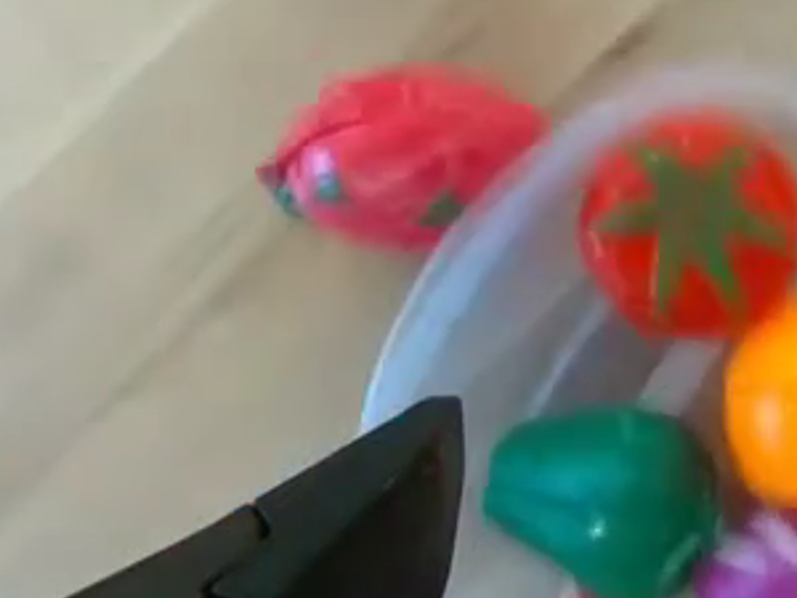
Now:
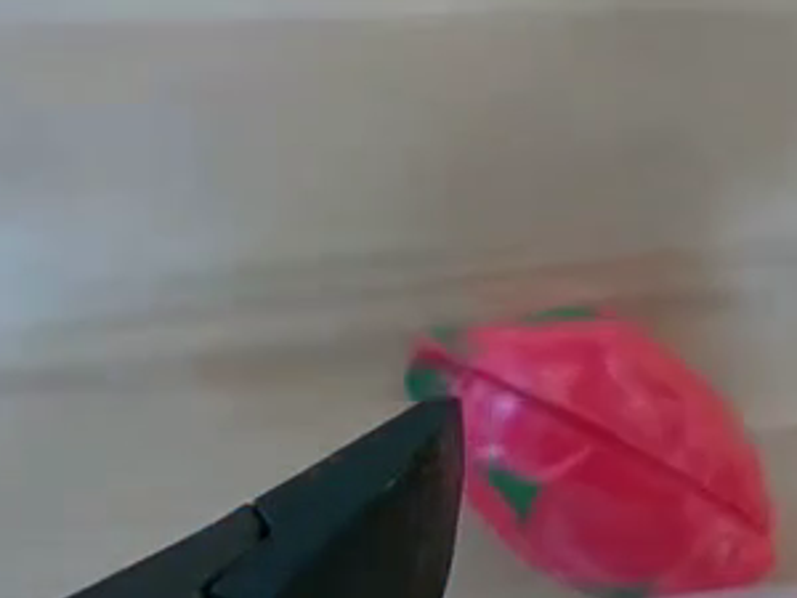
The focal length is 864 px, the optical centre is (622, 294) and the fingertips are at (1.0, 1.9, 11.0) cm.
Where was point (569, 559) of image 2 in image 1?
[414, 223]
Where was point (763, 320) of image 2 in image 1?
[519, 11]
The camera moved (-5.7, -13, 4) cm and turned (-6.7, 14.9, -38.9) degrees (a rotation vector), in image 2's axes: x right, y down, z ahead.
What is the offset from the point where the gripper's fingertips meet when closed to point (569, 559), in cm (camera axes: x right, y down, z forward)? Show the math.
In image 1: (414, 223)
Lens distortion: small
Corrected for the turn = (414, 223) rotated by (6.7, -14.9, 38.9) degrees = (306, -93)
Shift in y = -93 - 559 = -652 px
Pixels from centre = -93 - 294 = -387 px
Depth = (focal length × move down - pixels from centre × move ahead) / shift = (864 × (-13) - (-387) × 4) / (-652) = (-11232 - (-1548)) / (-652) = -9684 / (-652) = 14.9 cm
Right of the camera = (x - centre x) × depth / focal length = (569 - 622) × 14.9 / 864 = -0.9 cm
Down from the camera = (y - centre y) × depth / focal length = (559 - 294) × 14.9 / 864 = 4.6 cm
From the fingertips = (right, down, depth) - fingertips = (-0.9, 4.6, 14.9) - (1.0, 1.9, 11.0) = (-1.9, 2.7, 3.9) cm
Would the fingertips close on that exact spot? no
